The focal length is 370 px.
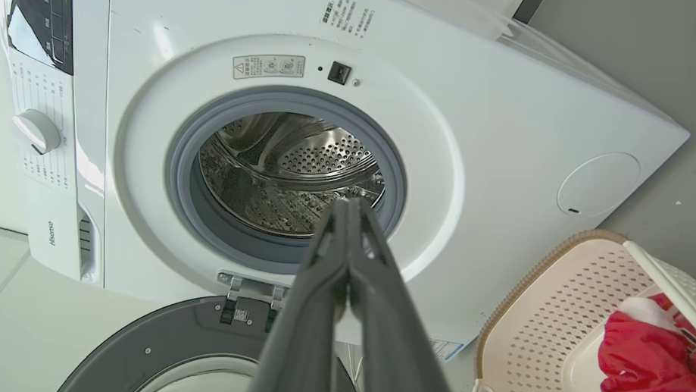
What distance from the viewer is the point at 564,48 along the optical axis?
0.780 meters

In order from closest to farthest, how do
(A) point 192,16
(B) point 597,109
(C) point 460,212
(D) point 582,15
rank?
(A) point 192,16
(B) point 597,109
(C) point 460,212
(D) point 582,15

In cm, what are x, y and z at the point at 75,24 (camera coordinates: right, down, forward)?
(-29.3, -18.4, 38.5)

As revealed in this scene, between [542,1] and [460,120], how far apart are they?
684 millimetres

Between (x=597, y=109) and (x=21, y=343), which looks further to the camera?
(x=21, y=343)

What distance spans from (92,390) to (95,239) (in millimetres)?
218

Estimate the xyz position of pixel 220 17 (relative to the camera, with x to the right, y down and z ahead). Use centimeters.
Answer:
(-12.9, -18.0, 37.1)

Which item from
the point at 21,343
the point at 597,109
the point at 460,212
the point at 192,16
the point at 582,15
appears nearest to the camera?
the point at 192,16

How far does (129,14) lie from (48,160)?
267 millimetres

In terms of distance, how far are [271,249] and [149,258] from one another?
196mm

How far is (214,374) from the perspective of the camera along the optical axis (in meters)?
0.555

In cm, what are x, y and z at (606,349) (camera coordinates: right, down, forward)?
(31.9, 18.9, 46.1)

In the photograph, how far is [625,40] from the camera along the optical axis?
649mm

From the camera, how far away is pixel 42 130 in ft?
1.502

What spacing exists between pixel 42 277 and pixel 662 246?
183.8cm

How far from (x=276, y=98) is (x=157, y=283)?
40.8cm

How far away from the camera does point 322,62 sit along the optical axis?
1.379ft

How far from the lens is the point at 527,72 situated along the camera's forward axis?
414mm

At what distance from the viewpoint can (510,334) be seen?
57.0cm

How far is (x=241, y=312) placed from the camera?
2.048ft

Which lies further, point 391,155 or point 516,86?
point 391,155

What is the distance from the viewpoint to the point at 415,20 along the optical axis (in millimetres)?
375

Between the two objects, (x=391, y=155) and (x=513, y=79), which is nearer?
(x=513, y=79)
